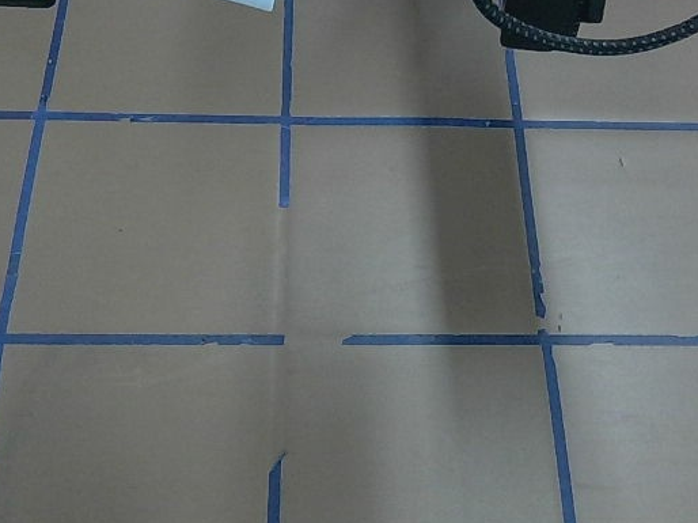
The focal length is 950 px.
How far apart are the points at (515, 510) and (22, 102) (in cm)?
62.1
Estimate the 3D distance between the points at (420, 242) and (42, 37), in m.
0.46
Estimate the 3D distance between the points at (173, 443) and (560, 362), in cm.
34.9
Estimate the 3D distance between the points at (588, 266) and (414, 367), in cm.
19.9
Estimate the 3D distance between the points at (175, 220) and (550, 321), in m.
0.37
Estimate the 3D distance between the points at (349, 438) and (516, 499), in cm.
14.9
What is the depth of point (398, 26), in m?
1.04
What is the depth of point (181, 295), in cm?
86.8
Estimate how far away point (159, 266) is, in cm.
88.3
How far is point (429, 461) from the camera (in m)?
0.80
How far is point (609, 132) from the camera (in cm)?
98.1
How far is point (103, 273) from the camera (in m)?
0.88
